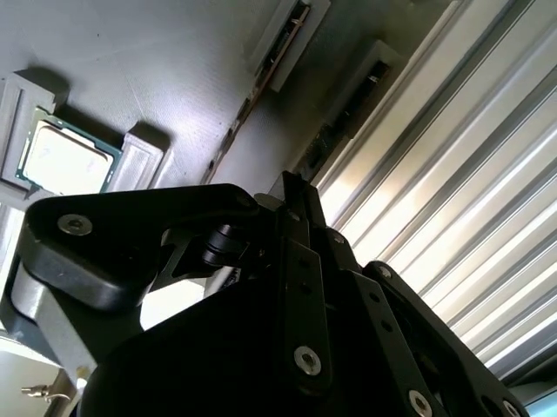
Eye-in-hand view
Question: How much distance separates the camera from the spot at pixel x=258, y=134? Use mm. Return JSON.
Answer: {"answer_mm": 161}

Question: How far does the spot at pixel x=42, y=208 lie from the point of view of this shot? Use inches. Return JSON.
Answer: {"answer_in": 2.8}

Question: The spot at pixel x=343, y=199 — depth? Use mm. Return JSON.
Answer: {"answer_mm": 187}

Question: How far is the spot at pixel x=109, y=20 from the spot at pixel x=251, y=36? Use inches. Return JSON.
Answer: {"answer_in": 2.2}

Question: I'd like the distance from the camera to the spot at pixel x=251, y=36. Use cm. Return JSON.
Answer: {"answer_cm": 13.9}

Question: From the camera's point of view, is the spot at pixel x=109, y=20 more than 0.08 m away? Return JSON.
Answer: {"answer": true}

